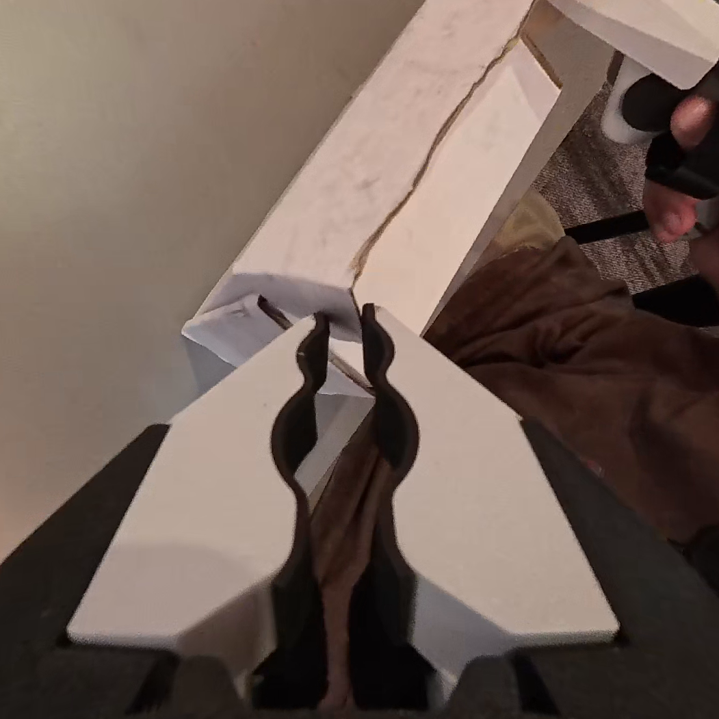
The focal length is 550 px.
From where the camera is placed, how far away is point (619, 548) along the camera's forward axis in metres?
0.074

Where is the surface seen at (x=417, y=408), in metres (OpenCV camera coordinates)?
(0.010, 0.009, 0.100)

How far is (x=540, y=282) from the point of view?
43.0 cm

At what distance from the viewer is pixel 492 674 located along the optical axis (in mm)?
58

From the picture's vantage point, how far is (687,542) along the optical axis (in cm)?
24.5

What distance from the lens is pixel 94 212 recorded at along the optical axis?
9.23 inches

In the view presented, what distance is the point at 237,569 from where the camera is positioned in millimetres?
70

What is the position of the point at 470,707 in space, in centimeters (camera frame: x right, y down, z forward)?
(1.1, 3.6, 5.5)

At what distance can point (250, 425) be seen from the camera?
95 millimetres

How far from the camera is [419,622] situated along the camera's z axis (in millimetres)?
71

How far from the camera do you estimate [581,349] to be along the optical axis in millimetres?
389
